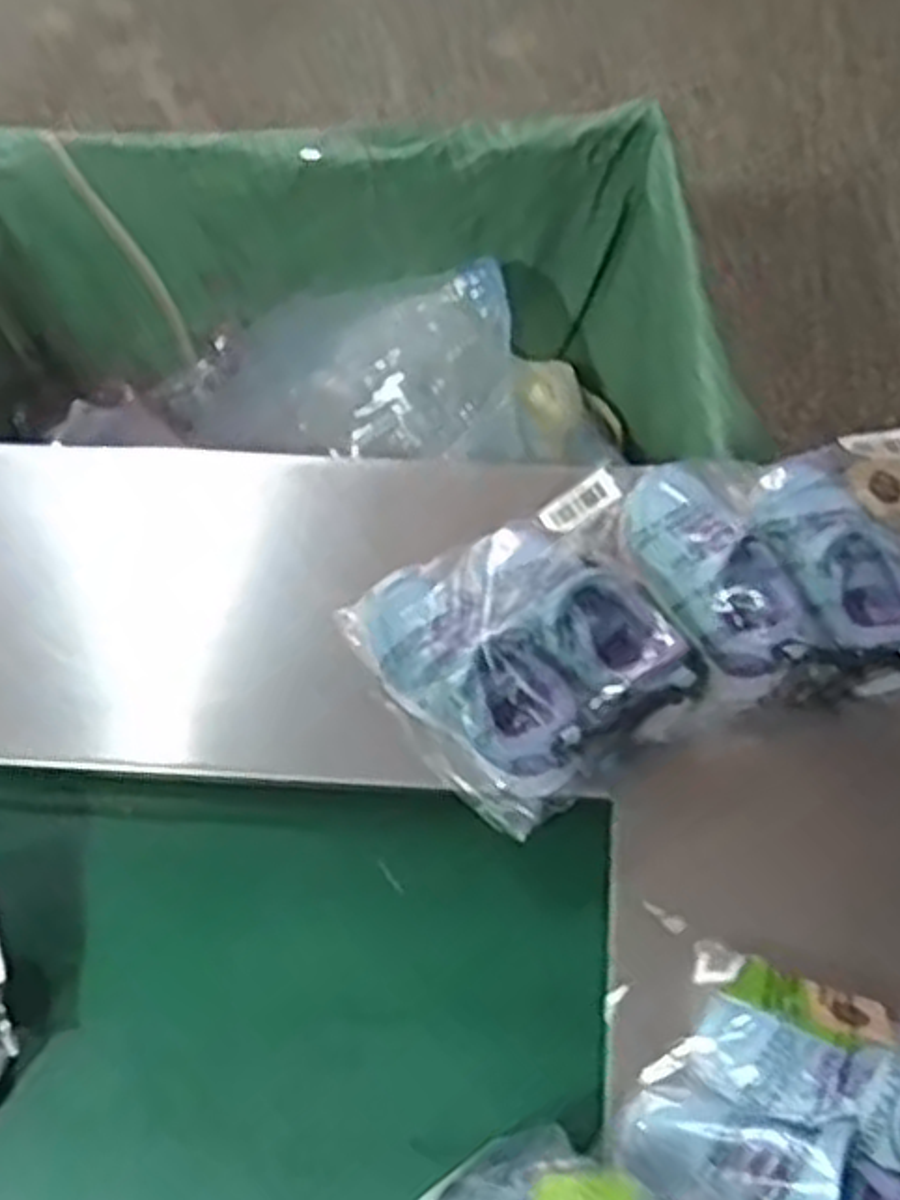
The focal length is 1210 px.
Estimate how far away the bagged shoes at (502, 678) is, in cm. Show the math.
Edge pixels: (353, 648), (647, 472)
True span: about 21.5 cm
Apparent span = sqrt((647 - 353)^2 + (648 - 472)^2) = 343 px
Distance from the camera = focal length * true span / apparent span = 1210 * 21.5 / 343 = 75.8 cm
